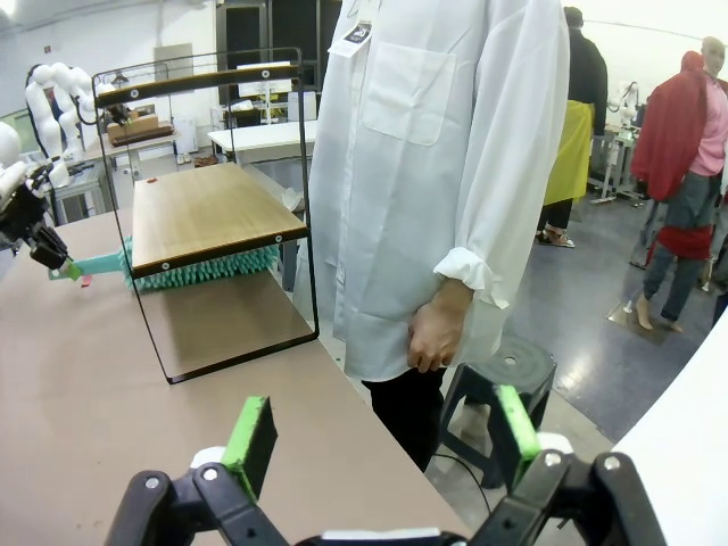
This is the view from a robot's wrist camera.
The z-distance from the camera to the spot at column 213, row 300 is 62.7 cm.
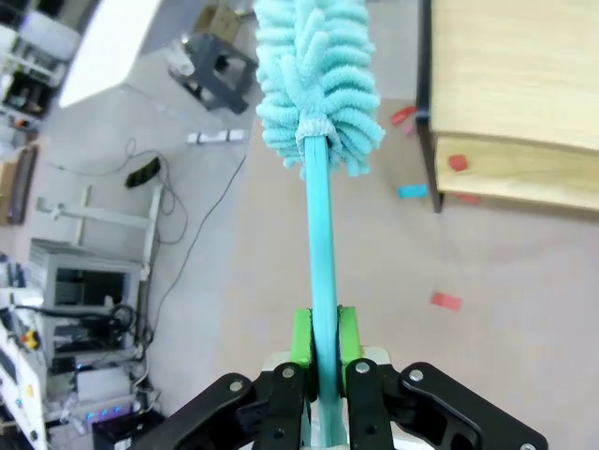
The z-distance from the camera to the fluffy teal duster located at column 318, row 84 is 13.8 cm.
